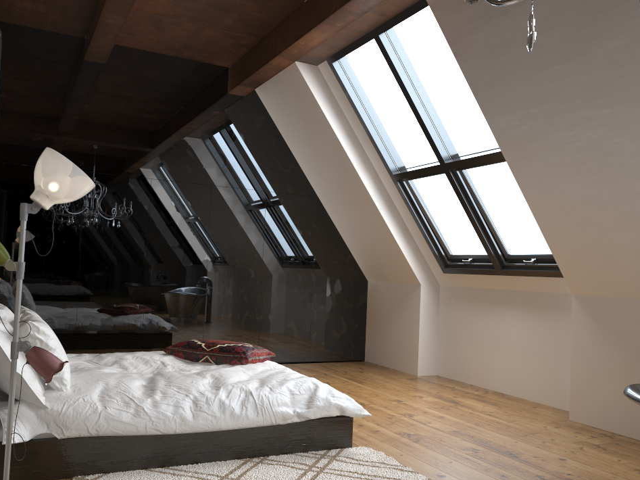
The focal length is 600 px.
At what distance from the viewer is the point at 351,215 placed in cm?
692

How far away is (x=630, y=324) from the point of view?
440 centimetres

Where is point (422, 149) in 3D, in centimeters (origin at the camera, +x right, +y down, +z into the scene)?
(97, -86, 569)

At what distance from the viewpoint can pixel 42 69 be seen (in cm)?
591

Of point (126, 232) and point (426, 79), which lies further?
point (126, 232)

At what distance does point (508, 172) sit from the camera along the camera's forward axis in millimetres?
5019

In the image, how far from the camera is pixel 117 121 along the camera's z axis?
20.4 ft

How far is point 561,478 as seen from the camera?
3352 millimetres

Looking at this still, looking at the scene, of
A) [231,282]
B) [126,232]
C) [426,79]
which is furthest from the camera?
[231,282]

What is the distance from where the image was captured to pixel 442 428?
14.2 ft

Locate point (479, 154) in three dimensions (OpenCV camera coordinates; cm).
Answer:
(135, -72, 508)

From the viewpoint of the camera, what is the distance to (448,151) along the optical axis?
214 inches

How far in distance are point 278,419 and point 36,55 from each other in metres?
4.54

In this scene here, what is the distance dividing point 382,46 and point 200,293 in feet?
10.6

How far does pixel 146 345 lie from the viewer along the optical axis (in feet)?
20.7

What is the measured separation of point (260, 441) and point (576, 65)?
2.93 metres

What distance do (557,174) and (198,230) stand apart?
383 cm

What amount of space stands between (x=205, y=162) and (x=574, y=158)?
13.0 ft

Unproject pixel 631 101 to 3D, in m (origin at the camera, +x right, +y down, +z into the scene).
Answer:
(1.82, -0.81, 3.53)

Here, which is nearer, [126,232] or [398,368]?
[126,232]

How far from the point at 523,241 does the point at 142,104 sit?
4.10 metres

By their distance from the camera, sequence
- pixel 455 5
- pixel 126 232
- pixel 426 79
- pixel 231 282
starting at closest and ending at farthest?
pixel 455 5, pixel 426 79, pixel 126 232, pixel 231 282

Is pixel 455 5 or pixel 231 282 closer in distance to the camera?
pixel 455 5
